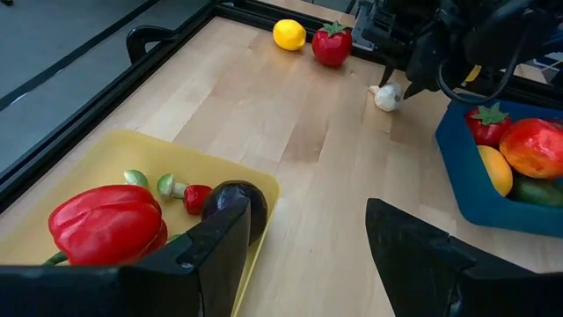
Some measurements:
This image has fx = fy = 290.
The purple eggplant at column 233, row 190 and the red pepper at column 106, row 224 are 0.105 m apart.
The real-world width of the red tomato is close to 0.067 m.
The estimated distance from the yellow tray at column 133, row 153 to the red tomato at column 332, row 44 is 0.355 m.
The purple eggplant is at a depth of 0.269 m.
As far as I can tell, the yellow tray is 0.345 m from the camera.
